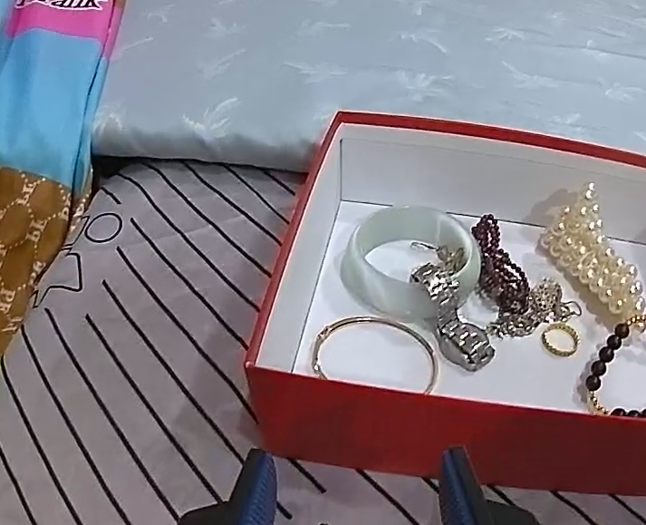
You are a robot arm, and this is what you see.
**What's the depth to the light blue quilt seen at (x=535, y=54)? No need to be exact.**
Approximately 45 cm.

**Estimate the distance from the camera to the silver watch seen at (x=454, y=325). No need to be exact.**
Approximately 27 cm.

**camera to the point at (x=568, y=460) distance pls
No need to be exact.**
Approximately 19 cm.

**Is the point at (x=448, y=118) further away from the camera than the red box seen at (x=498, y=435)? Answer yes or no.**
Yes.

